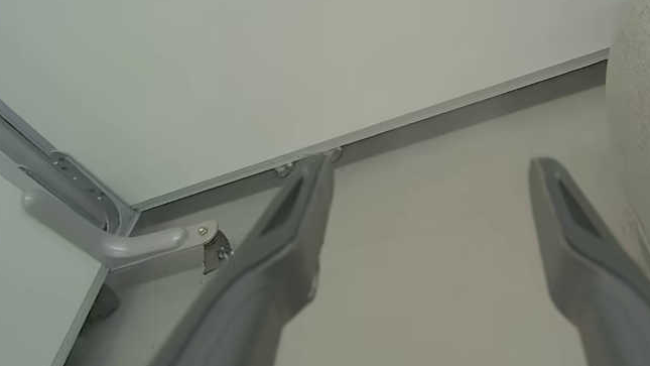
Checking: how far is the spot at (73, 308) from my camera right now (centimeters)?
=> 79 centimeters
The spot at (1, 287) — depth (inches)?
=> 28 inches
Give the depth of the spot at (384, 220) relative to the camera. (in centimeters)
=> 72 centimeters
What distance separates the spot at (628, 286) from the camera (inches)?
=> 3 inches
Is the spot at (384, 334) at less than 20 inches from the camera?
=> no
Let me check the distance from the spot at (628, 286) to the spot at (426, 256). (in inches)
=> 23 inches
